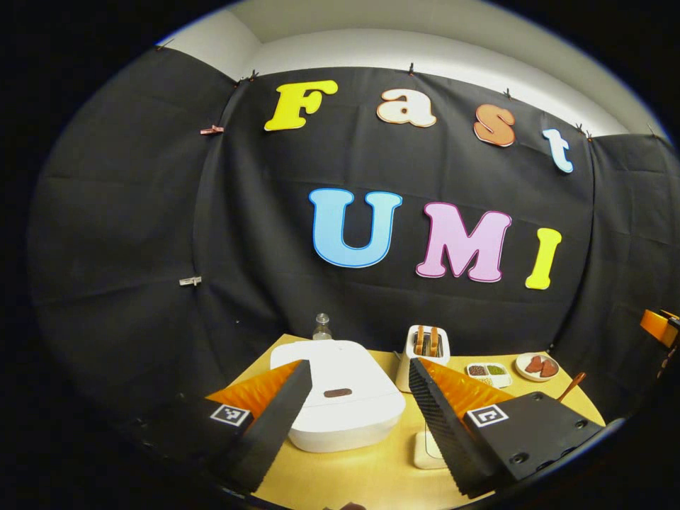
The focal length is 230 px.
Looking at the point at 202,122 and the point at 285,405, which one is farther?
the point at 202,122

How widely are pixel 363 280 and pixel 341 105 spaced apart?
0.81m

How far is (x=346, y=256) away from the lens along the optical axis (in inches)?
31.97

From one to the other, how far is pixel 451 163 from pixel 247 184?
785 mm

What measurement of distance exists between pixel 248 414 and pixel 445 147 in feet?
3.03

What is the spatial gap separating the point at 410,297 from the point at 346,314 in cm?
25.0

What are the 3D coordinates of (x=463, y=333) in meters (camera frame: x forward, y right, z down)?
(0.766, 0.494, 0.360)

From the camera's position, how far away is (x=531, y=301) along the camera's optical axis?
0.69 m

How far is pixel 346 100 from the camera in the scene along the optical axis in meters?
0.73

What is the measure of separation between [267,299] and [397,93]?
3.630 feet

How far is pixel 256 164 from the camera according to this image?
817 millimetres

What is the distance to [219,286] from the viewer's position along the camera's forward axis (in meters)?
0.87

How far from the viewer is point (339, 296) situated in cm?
83.0

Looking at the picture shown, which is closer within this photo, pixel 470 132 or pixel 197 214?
pixel 470 132

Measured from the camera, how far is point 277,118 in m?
0.78

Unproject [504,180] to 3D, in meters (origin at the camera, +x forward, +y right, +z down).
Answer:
(0.656, 0.624, -0.330)

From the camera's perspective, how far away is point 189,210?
77.0 cm

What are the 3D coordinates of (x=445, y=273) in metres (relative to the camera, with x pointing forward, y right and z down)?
(0.758, 0.381, 0.077)

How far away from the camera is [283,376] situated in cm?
11.6

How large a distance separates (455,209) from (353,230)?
37.9cm

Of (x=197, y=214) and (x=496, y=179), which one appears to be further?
(x=197, y=214)
